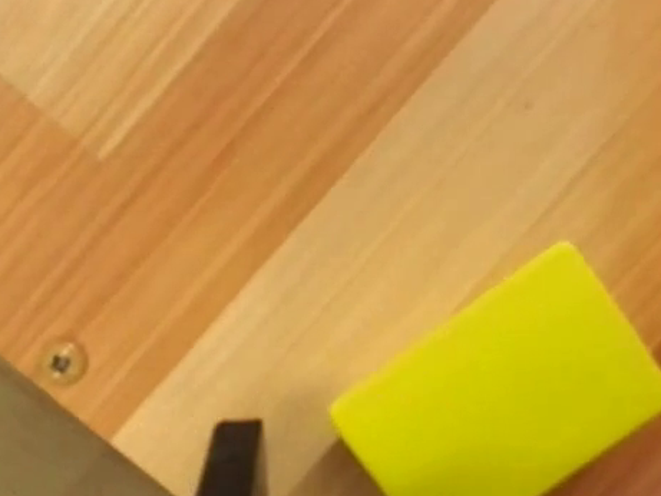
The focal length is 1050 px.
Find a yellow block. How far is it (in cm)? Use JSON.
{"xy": [526, 384], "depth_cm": 15.4}
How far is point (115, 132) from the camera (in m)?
0.173
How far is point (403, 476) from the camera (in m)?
0.155
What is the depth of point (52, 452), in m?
0.273
